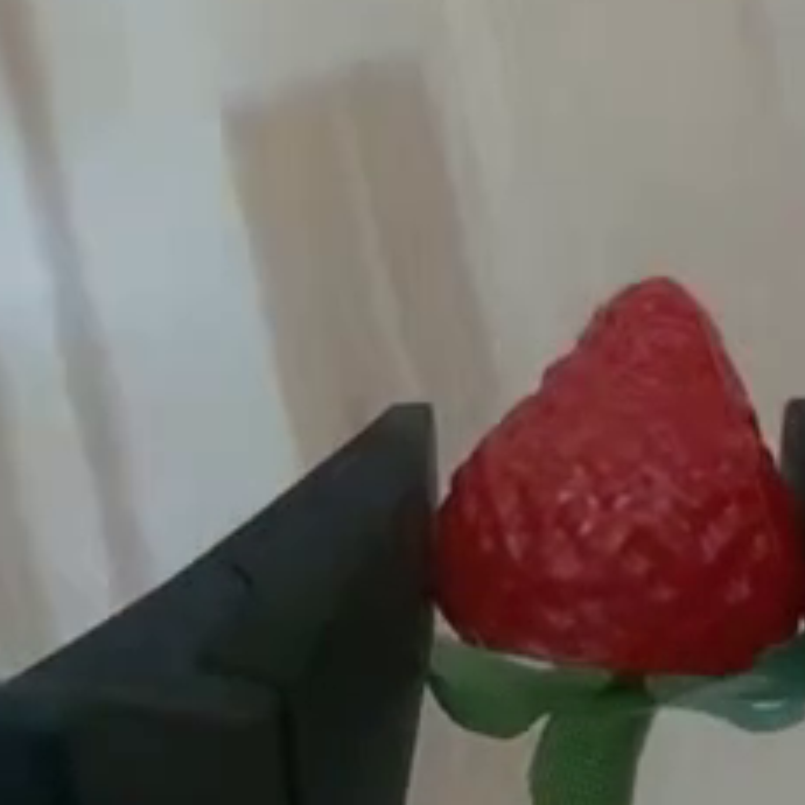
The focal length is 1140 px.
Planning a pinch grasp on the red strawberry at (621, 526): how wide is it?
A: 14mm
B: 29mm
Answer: B
